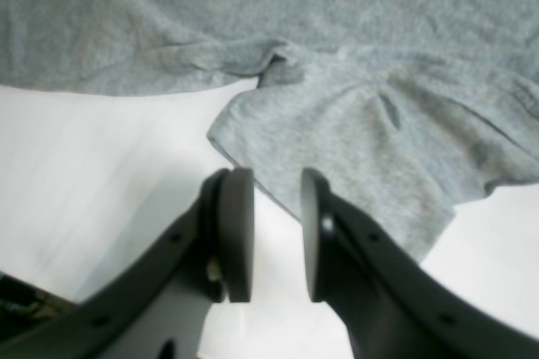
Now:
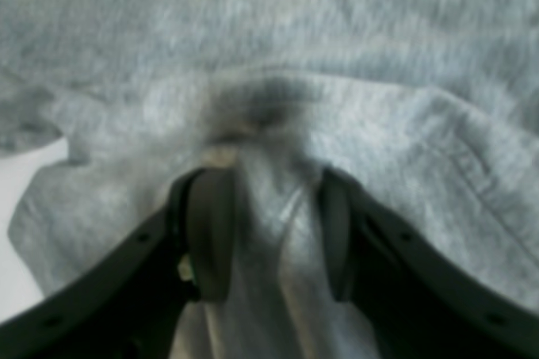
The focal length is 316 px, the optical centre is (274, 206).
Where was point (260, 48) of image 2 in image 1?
[402, 50]
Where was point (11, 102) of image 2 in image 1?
[243, 59]
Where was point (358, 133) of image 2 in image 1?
[460, 94]
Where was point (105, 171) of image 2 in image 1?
[312, 102]
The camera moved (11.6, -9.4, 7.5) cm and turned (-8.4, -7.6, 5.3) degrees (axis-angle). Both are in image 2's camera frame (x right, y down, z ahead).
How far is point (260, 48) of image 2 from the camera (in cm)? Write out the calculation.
In image 1: (402, 50)
Lens distortion: small
Without the rotation = (402, 50) rotated by (8.4, 7.6, -5.3) degrees = (449, -42)
Shift in x = 449 - 260 = 189 px
Pixels from centre = 449 - 274 = 175 px
Depth = (focal length * move right - pixels from centre * move ahead) / shift = (316 * 11.6 - 175 * 7.5) / 189 = (3665.6 - 1312.5) / 189 = 2353.1 / 189 = 12.5 cm
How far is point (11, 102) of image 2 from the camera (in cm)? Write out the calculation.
In image 1: (243, 59)
Lens distortion: small
Without the rotation = (243, 59) rotated by (8.4, 7.6, -5.3) degrees = (267, 1)
Shift in x = 267 - 11 = 256 px
Pixels from centre = 267 - 274 = -7 px
Depth = (focal length * move right - pixels from centre * move ahead) / shift = (316 * 11.6 - (-7) * 7.5) / 256 = (3665.6 - (-52.5)) / 256 = 3718.1 / 256 = 14.5 cm
